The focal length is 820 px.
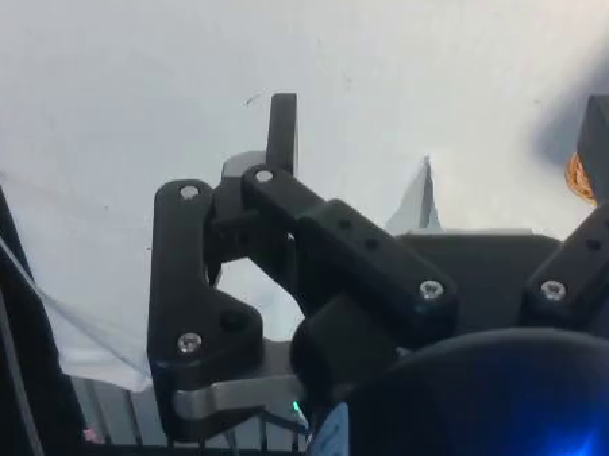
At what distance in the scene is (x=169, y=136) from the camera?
0.692 meters

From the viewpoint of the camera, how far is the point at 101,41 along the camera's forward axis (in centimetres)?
62.6

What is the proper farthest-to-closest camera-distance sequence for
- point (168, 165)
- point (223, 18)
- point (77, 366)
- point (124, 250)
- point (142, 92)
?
point (77, 366), point (124, 250), point (168, 165), point (142, 92), point (223, 18)

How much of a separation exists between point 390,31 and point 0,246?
17.98 inches

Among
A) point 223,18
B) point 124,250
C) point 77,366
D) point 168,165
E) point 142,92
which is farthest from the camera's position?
point 77,366

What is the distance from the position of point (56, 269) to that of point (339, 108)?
0.351 metres

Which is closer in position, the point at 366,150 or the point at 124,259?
the point at 366,150

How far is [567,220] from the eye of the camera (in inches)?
28.95

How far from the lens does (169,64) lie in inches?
25.07

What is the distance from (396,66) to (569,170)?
155mm

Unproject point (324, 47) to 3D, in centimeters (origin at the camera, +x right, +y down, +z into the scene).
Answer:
(1.5, -13.6, 61.8)

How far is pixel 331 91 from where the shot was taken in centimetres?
64.7

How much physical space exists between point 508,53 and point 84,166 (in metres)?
0.369

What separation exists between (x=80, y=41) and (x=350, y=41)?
203 mm

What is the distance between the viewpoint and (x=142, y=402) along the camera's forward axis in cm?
101.6

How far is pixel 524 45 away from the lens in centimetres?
60.4

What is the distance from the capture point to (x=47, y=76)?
2.145ft

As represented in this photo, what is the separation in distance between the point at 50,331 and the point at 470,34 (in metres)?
0.598

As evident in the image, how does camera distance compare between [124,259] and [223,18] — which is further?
[124,259]

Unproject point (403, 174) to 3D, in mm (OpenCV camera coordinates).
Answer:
(85, -46, 707)

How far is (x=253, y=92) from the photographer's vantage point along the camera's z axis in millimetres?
653

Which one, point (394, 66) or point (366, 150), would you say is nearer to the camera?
point (394, 66)

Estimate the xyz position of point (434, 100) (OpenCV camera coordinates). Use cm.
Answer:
(10.3, -10.1, 64.7)
